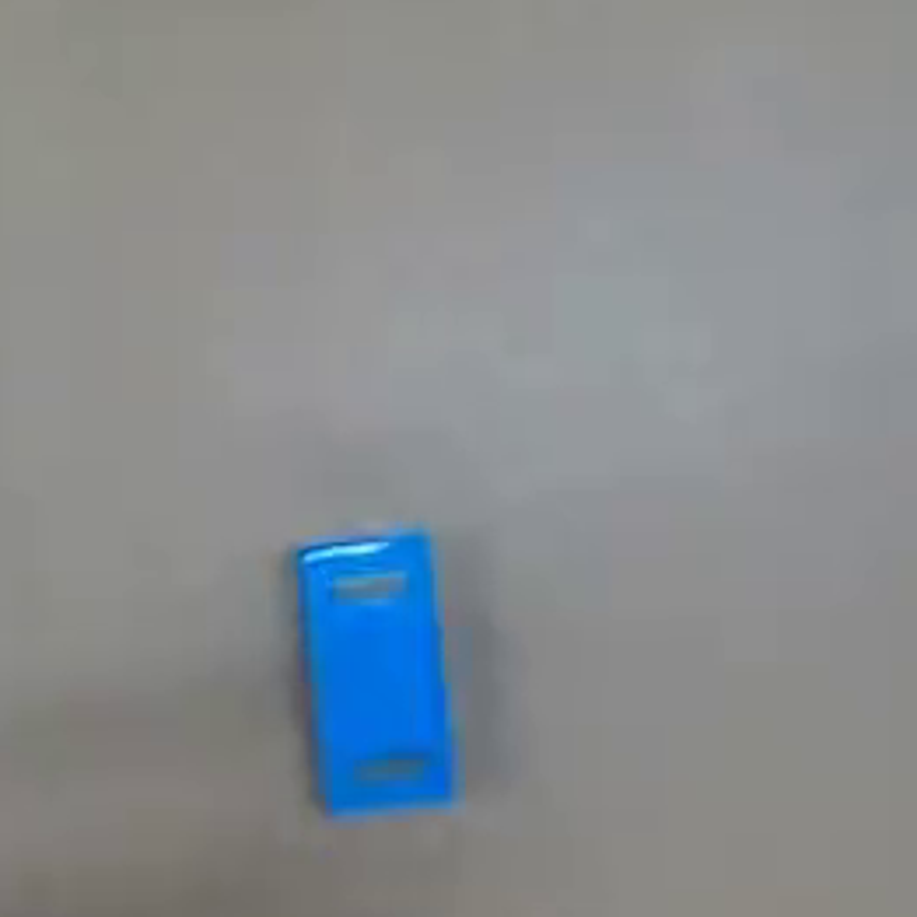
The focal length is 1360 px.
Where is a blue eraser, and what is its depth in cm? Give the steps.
Position in the image: (383, 750)
Edges: (360, 538), (390, 809)
Size in pixels = sqrt((390 - 360)^2 + (809 - 538)^2) = 273 px
Actual size: about 10.8 cm
Depth = focal length * actual size / size in pixels = 1360 * 10.8 / 273 = 53.8 cm
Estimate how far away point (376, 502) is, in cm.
56.0
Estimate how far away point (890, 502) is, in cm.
56.0
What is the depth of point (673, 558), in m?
0.562
